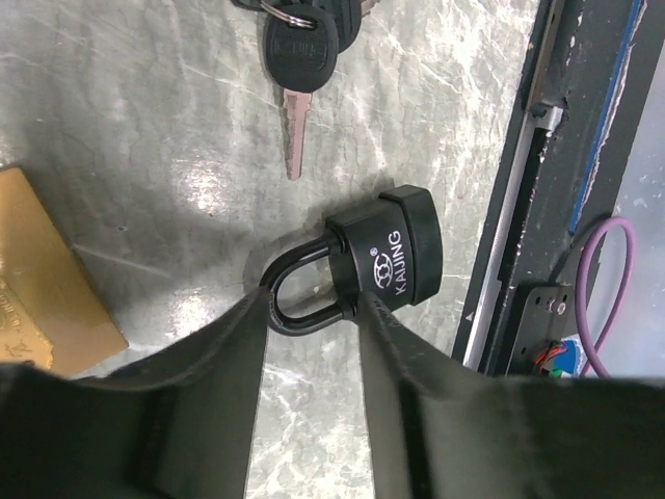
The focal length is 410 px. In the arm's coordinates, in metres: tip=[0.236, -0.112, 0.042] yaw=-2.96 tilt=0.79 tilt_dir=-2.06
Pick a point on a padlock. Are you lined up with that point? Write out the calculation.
Padlock: at (391, 260)
Spot straight below the gripper: (285, 279)
Offset right in the picture ≈ 0.046 m
Offset up in the picture ≈ 0.005 m
Picture right, in the arm's axes = (cos(yaw), sin(yaw)) = (cos(-2.96), sin(-2.96)) = (-0.984, -0.181)
Picture up, in the arm's axes = (-sin(yaw), cos(yaw)) = (0.181, -0.984)
Move = offset right × picture right + offset up × picture up = 0.046 × (-0.984, -0.181) + 0.005 × (0.181, -0.984) = (-0.044, -0.013) m
Goal = tip + move = (0.236, -0.112) + (-0.044, -0.013) = (0.192, -0.125) m
Distance to move = √((-0.044)² + (-0.013)²) = 0.046 m
Lined up (within 0.02 m)? 0.046 ≥ 0.02, so no
